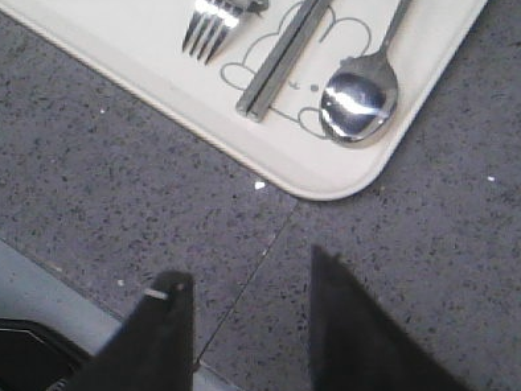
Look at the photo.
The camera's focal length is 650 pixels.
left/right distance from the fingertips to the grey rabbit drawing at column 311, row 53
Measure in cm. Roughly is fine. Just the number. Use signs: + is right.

3

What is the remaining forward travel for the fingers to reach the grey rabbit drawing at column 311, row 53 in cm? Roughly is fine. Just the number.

24

